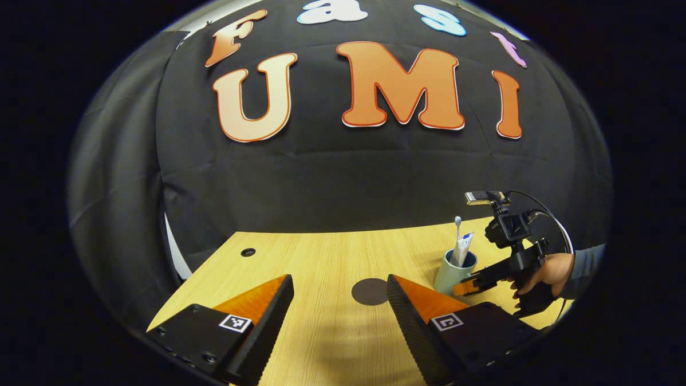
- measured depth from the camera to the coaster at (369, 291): 0.37 meters
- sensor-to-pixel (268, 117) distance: 0.47 meters
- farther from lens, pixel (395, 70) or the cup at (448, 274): pixel (395, 70)
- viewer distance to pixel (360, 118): 0.48 meters
